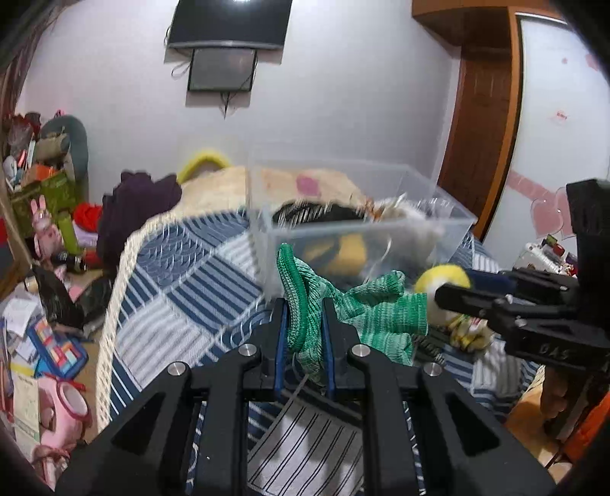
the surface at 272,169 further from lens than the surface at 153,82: no
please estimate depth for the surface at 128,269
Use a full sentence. The surface at 128,269 has a depth from the camera of 7.6 inches.
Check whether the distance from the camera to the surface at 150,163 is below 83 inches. yes
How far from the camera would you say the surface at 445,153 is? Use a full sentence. The picture puts the surface at 445,153 at a depth of 74.9 inches.
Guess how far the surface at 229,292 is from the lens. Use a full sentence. The camera is separated from the surface at 229,292 by 7.9 inches.
